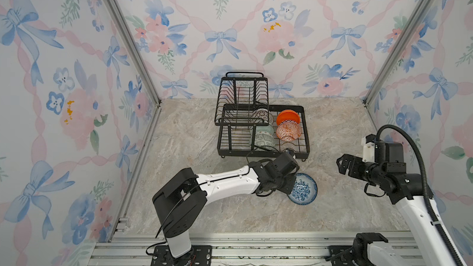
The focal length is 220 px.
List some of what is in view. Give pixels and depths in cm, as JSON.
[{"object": "aluminium base rail frame", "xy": [240, 260], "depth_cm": 75.4}]
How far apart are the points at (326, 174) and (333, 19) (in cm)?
65.9
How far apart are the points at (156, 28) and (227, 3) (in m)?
0.326
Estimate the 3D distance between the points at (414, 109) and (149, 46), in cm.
119.1
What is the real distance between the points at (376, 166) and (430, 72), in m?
0.507
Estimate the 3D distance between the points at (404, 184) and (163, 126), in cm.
100.7
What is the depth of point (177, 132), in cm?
109.1
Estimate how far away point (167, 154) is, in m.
1.015
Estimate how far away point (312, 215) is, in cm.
84.6
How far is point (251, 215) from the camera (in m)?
0.844
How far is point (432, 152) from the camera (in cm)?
83.3
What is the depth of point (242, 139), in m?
1.065
